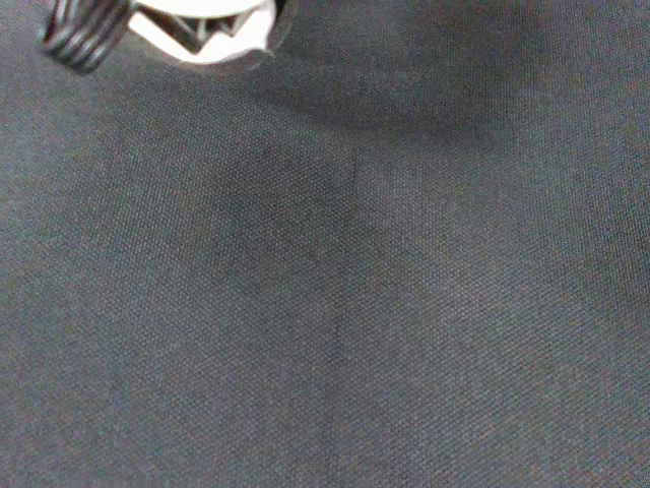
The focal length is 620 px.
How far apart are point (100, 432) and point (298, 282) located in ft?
0.149

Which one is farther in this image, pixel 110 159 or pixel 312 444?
pixel 110 159

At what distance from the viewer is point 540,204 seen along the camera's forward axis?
0.137 metres

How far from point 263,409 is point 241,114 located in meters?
0.066

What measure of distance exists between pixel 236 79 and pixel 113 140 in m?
0.031

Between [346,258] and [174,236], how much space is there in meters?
0.036

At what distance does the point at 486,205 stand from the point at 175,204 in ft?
0.220

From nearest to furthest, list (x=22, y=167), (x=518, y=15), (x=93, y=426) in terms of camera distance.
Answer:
1. (x=93, y=426)
2. (x=22, y=167)
3. (x=518, y=15)

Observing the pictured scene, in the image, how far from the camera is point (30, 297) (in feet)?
0.395

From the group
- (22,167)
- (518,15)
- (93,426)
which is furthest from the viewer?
(518,15)

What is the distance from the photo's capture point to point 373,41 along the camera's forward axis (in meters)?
0.153

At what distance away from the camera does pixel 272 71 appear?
0.483 feet

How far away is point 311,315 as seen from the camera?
123mm

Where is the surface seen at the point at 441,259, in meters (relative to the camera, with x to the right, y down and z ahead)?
(0.024, 0.003, 0.130)

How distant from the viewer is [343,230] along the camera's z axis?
13.1 centimetres

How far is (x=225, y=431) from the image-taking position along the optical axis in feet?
0.369

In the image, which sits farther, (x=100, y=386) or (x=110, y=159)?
(x=110, y=159)

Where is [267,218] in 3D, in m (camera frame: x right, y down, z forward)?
(-0.013, -0.006, 0.131)

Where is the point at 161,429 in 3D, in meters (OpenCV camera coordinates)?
(-0.030, 0.033, 0.112)

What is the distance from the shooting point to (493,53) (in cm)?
15.4

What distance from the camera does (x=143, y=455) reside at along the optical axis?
11.0 centimetres

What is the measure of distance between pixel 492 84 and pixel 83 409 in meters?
0.114

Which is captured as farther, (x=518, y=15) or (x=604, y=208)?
(x=518, y=15)
